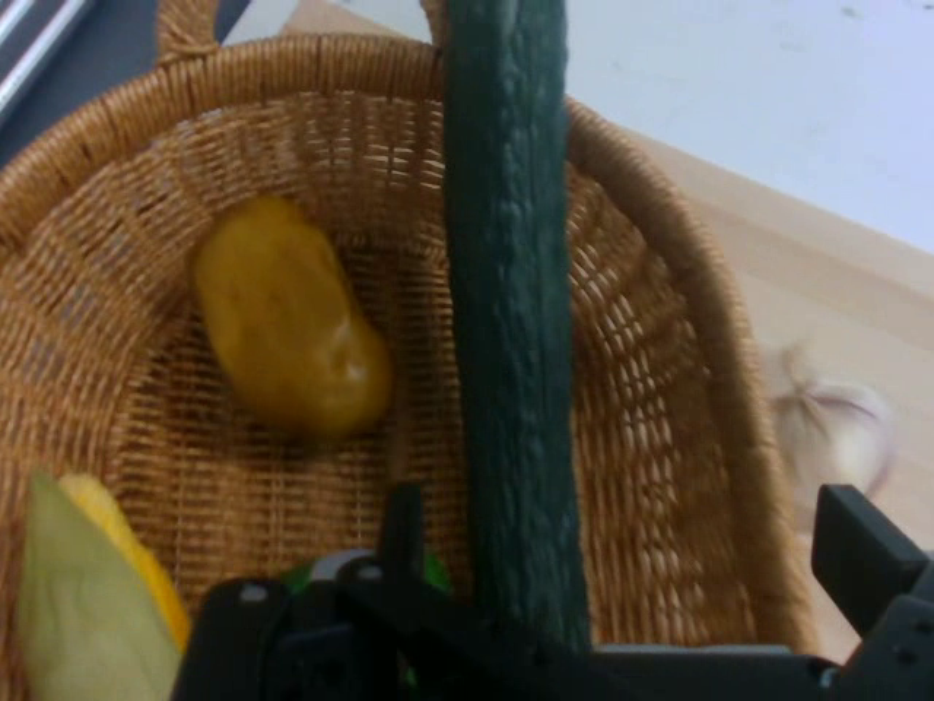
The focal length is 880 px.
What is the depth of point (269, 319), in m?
0.284
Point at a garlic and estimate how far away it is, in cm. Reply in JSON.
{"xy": [839, 424], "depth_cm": 30.4}
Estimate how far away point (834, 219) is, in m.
0.374
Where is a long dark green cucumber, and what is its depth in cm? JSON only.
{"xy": [510, 292], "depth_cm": 25.7}
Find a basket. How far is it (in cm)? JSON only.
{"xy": [688, 365], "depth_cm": 29.1}
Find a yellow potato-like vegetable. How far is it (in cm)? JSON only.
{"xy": [292, 335], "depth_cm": 28.2}
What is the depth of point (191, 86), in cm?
29.9
